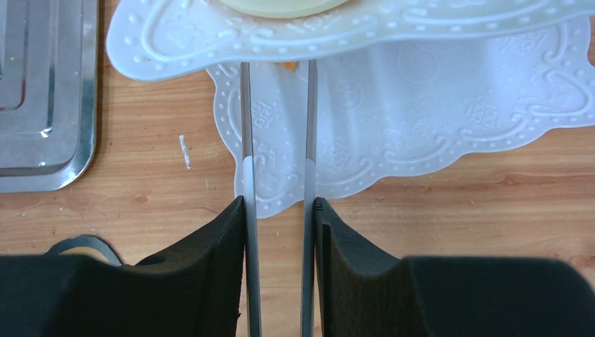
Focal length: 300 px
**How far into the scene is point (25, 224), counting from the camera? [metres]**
0.226 m.

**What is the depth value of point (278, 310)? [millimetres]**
208 mm.

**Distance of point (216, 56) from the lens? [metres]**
0.081 m.

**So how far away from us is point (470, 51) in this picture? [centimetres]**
21.1 cm.

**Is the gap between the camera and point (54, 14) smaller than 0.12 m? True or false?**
False.

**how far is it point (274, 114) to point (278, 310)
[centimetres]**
13.6 cm.

